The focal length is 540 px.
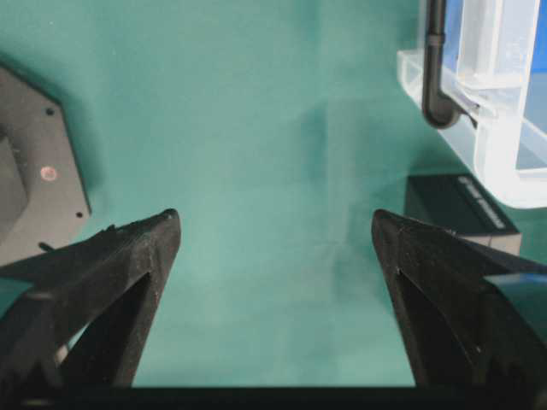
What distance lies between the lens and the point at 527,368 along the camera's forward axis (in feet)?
0.284

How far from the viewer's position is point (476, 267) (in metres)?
0.107

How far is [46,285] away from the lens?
0.099m

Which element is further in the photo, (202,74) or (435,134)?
(435,134)

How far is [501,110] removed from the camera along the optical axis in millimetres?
227

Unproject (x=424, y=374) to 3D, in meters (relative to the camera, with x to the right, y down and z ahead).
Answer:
(0.037, 0.040, 0.125)

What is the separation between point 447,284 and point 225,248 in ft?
1.116

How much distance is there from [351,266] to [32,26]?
29.9 cm

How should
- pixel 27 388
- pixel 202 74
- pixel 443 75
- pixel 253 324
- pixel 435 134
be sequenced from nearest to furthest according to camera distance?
1. pixel 27 388
2. pixel 443 75
3. pixel 202 74
4. pixel 435 134
5. pixel 253 324

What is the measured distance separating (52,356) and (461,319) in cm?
7.4

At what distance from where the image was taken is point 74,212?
0.400 m

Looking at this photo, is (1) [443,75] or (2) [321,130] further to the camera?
(2) [321,130]

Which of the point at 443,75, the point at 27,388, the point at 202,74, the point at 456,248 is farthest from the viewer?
the point at 202,74

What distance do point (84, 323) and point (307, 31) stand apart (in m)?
0.298

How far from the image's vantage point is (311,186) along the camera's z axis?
418 mm

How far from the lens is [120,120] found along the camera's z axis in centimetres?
38.5

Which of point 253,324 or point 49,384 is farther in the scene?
point 253,324

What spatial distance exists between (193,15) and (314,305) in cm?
26.0

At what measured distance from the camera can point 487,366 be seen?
0.093 meters

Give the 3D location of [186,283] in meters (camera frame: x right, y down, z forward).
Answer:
(-0.065, 0.069, 0.457)

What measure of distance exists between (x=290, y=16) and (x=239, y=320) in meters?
0.261

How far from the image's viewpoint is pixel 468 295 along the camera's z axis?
0.098m

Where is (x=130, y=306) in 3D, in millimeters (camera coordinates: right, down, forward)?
(-34, 27, 138)
